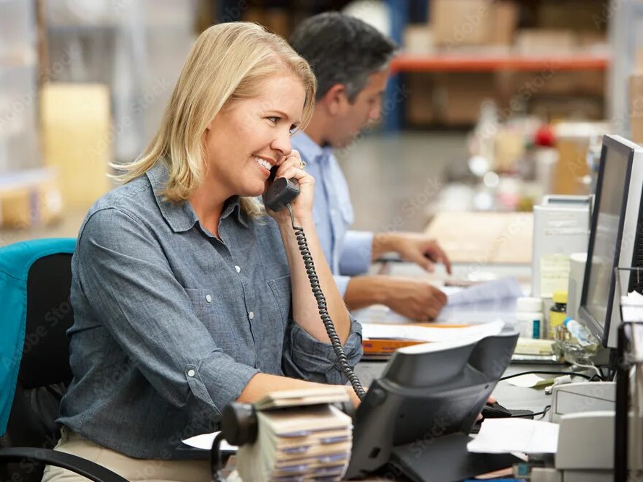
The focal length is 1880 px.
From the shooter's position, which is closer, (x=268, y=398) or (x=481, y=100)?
(x=268, y=398)

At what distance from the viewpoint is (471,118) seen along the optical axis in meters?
27.6

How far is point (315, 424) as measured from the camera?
226 cm

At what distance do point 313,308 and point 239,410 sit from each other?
4.66 feet

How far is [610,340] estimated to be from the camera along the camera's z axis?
3341mm

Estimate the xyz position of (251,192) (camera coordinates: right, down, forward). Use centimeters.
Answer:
(-13, -9, 347)

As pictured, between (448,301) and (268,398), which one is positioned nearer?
(268,398)

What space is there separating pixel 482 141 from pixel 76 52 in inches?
283

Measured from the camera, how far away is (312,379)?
12.3ft

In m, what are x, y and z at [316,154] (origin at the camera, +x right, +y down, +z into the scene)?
(-0.01, -0.26, 5.53)

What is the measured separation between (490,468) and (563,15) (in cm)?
2446

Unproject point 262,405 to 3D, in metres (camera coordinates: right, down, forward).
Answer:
(-0.07, 0.20, 2.31)

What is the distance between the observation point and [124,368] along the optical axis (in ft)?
11.1

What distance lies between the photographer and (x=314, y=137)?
564 cm

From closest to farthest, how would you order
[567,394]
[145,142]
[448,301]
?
[567,394]
[448,301]
[145,142]

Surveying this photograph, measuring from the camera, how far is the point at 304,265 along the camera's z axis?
3775 millimetres

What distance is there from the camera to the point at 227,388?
302cm

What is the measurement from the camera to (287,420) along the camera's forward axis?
7.43 ft

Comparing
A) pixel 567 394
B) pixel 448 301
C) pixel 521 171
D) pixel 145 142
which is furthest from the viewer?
pixel 145 142

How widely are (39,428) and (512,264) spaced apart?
9.69ft

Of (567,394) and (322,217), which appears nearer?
(567,394)

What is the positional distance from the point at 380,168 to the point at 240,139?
17605 mm

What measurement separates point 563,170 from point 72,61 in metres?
10.2
